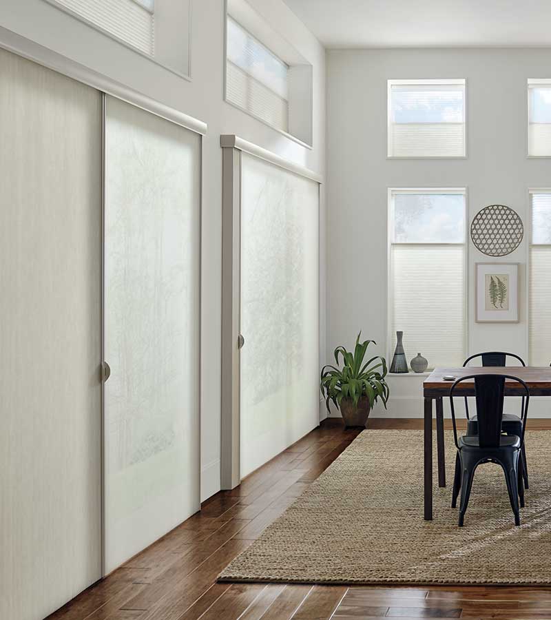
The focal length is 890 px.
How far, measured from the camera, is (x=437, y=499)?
5316 mm

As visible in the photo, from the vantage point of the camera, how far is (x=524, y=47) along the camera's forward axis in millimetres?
8688

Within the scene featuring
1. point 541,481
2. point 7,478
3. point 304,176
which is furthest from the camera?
point 304,176

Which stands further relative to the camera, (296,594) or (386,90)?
(386,90)

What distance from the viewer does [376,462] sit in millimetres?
6500

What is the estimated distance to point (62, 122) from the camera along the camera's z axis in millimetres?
3566

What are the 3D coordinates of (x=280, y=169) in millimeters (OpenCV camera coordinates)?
(40, -1104, 6969)

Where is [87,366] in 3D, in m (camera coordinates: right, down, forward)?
(-0.81, 0.24, 3.80)

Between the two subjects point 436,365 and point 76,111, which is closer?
point 76,111

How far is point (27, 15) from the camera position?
3.31 meters

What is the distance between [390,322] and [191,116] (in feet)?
14.3

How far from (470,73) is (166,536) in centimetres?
602

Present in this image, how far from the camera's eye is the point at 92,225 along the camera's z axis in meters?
3.86

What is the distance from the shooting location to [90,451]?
383 centimetres

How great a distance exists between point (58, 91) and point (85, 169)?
37 centimetres

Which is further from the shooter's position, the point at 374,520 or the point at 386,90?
the point at 386,90

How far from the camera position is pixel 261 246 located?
20.9 ft

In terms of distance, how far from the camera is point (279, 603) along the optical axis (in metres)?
3.59

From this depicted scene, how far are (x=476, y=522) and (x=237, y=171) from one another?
2629 mm

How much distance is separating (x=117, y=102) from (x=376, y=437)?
14.4ft

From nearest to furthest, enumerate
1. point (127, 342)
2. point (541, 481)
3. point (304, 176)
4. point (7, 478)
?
1. point (7, 478)
2. point (127, 342)
3. point (541, 481)
4. point (304, 176)

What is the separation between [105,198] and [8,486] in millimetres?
1384

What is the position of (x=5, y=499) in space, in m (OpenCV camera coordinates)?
(-0.96, 0.68, 3.18)
